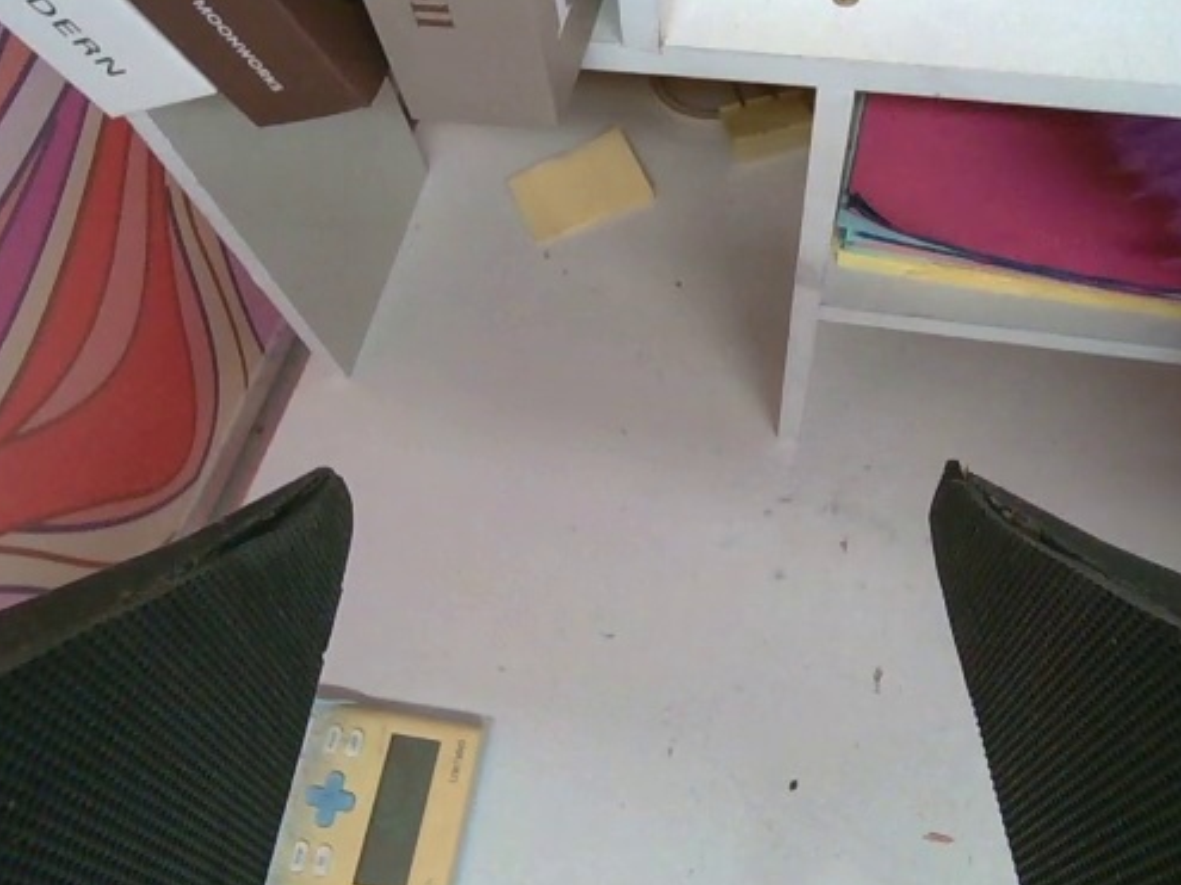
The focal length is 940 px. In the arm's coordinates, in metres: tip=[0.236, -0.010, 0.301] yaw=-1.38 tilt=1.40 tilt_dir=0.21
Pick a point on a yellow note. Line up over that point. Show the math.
Yellow note: pixel (588, 187)
Where the gripper would land: (693, 760)
Offset right in the picture ~ -0.055 m
Offset up in the picture ~ 0.317 m
Picture right, in the arm's axes = (cos(yaw), sin(yaw)) = (cos(-1.38), sin(-1.38)) = (0.190, -0.982)
Picture up, in the arm's axes = (-sin(yaw), cos(yaw)) = (0.982, 0.190)
Move = offset right * picture right + offset up * picture up = -0.055 * (0.190, -0.982) + 0.317 * (0.982, 0.190) = (0.301, 0.114) m
New position = tip + move = (0.236, -0.010) + (0.301, 0.114) = (0.537, 0.104) m
Distance to move = sqrt(0.301**2 + 0.114**2) = 0.322 m
Lined up before the move (within 0.02 m)? 0.322 >= 0.02, so no
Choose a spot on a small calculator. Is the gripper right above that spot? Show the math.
Small calculator: pixel (375, 814)
Where the gripper would land: (693, 760)
Offset right in the picture ~ -0.133 m
Offset up in the picture ~ -0.022 m
Picture right, in the arm's axes = (cos(yaw), sin(yaw)) = (cos(-1.38), sin(-1.38)) = (0.190, -0.982)
Picture up, in the arm's axes = (-sin(yaw), cos(yaw)) = (0.982, 0.190)
Move = offset right * picture right + offset up * picture up = -0.133 * (0.190, -0.982) + (-0.022) * (0.982, 0.190) = (-0.047, 0.126) m
New position = tip + move = (0.236, -0.010) + (-0.047, 0.126) = (0.189, 0.116) m
Distance to move = sqrt((-0.047)**2 + 0.126**2) = 0.134 m
Lined up (within 0.02 m)? 0.134 >= 0.02, so no
